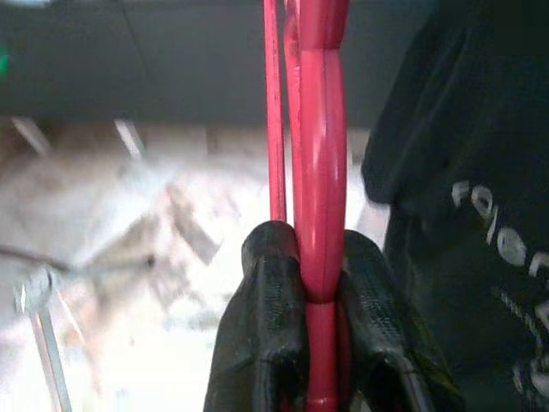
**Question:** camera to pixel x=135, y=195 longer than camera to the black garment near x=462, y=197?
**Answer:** yes

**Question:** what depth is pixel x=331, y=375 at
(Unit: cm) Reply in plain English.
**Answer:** Pixel x=331, y=375 sits about 6.8 centimetres away.

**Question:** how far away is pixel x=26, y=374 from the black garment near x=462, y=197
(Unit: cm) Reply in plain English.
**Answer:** Around 99.3 centimetres.

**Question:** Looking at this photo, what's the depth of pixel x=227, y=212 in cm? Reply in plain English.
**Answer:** Looks like 104.9 centimetres.

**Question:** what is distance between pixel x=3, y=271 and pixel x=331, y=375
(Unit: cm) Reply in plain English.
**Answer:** Somewhere around 122.9 centimetres.

